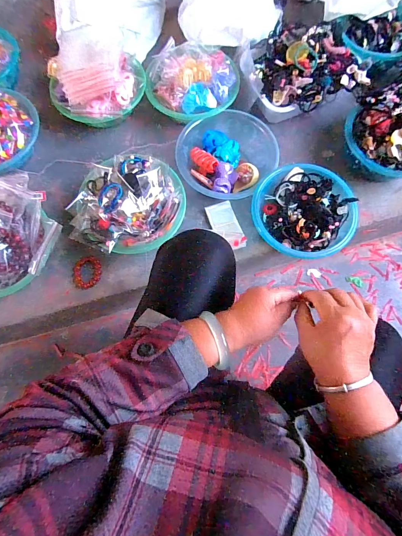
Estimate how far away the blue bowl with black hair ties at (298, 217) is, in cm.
66.9
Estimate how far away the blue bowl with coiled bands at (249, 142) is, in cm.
71.4
